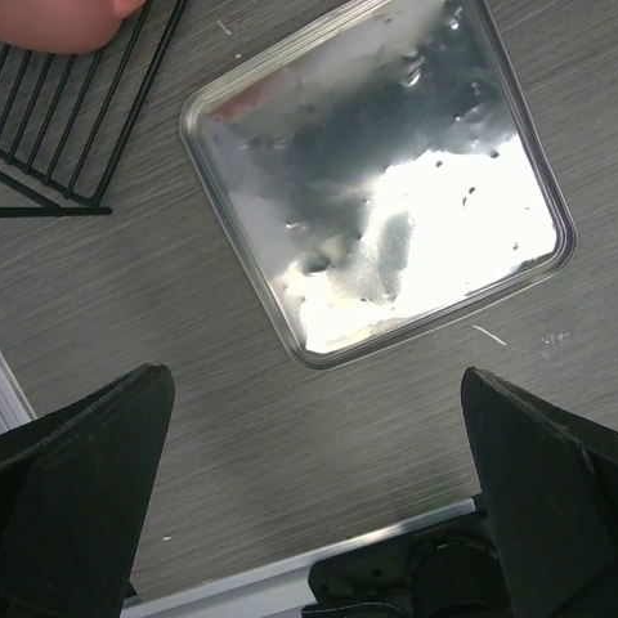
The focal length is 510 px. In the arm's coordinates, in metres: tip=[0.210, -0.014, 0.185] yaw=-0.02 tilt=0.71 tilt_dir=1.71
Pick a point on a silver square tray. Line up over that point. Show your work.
Silver square tray: at (370, 160)
Spot straight below the gripper: (355, 293)
Gap right in the picture ≈ 0.007 m
Gap up in the picture ≈ 0.080 m
Picture right, in the arm's axes = (cos(yaw), sin(yaw)) = (cos(-0.02), sin(-0.02)) = (1.000, -0.020)
Picture up, in the arm's axes = (-sin(yaw), cos(yaw)) = (0.020, 1.000)
Move = gap right · picture right + gap up · picture up = 0.007 · (1.000, -0.020) + 0.080 · (0.020, 1.000) = (0.009, 0.080) m
New position = tip + move = (0.210, -0.014) + (0.009, 0.080) = (0.219, 0.066) m
Distance to move = √(0.009² + 0.080²) = 0.081 m
Lined up before the move (within 0.02 m)? 0.081 ≥ 0.02, so no
